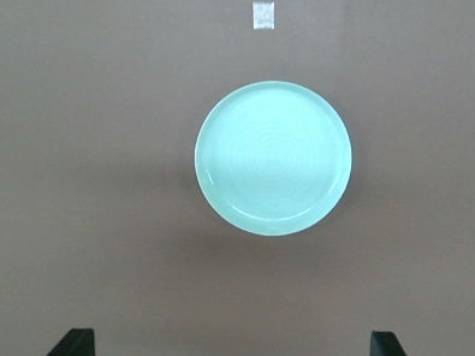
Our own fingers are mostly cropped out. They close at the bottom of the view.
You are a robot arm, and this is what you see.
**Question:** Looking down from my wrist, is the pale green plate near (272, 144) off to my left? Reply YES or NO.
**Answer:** NO.

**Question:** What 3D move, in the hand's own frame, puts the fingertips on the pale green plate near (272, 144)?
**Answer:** 0.8 in to the right, then 2.0 in up, then 15.9 in forward.

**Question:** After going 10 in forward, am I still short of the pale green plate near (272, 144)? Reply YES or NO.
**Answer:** YES.

